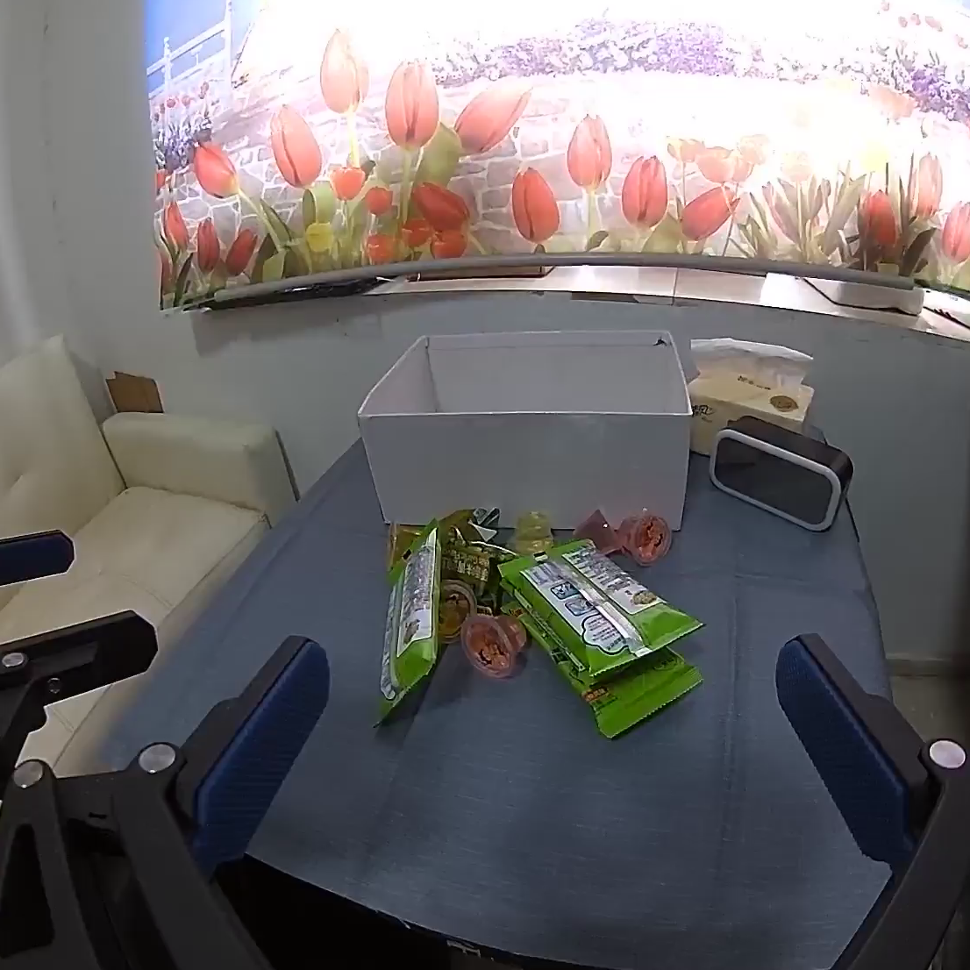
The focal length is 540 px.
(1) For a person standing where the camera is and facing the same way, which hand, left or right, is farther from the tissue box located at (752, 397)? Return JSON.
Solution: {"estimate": "left"}
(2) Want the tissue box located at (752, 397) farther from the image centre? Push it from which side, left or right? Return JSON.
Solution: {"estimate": "left"}
